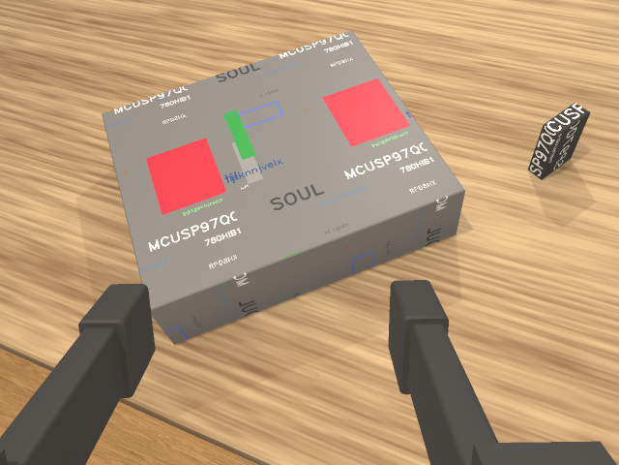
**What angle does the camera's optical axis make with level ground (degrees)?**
56 degrees.

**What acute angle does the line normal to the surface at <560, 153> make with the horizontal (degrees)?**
0 degrees.

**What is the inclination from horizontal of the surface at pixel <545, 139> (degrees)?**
90 degrees.

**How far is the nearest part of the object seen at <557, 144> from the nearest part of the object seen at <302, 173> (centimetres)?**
8.0 centimetres.

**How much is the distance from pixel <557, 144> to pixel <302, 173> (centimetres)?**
18.7 centimetres.

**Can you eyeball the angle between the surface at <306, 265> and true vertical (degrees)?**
0 degrees.

